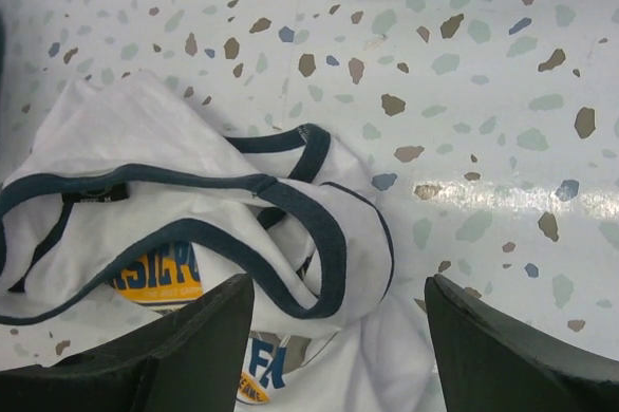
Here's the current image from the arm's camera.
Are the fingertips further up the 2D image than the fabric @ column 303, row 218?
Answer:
no
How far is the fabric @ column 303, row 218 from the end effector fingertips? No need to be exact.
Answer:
7 centimetres
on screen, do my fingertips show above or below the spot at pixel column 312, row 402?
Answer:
above
